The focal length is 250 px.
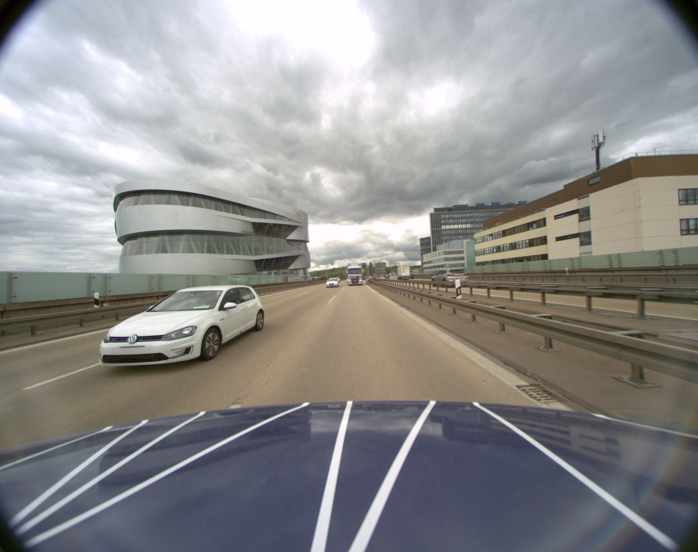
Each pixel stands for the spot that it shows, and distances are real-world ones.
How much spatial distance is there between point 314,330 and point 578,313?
23.6ft

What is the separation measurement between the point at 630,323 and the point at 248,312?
336 inches

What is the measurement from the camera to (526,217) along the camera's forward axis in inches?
2482

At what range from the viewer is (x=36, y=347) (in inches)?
272

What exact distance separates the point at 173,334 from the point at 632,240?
52.1 m

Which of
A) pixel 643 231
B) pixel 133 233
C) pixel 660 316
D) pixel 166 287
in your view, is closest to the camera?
pixel 660 316

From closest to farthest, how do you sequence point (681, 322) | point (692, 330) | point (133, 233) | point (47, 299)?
point (692, 330)
point (681, 322)
point (47, 299)
point (133, 233)

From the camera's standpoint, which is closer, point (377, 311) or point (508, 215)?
point (377, 311)

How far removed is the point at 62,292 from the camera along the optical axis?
363 inches

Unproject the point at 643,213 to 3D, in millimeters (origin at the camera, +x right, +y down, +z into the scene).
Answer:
(39535, -8762, 33029)

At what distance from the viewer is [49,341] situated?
7278mm

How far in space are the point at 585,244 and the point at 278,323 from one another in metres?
52.8

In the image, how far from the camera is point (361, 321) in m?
8.97

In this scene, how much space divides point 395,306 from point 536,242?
66363mm

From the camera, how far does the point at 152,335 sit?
432 cm

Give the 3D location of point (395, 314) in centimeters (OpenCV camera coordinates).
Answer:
(177, 139, 968)

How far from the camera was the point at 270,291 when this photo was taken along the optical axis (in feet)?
98.1

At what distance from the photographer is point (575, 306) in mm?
7839

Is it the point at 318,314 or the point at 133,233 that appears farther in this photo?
the point at 133,233

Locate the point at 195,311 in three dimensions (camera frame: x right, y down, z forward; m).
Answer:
(-4.03, 0.85, 6.38)

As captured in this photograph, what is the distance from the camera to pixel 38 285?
848 cm

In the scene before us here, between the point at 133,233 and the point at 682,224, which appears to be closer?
the point at 682,224

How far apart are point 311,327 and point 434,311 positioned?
4640mm
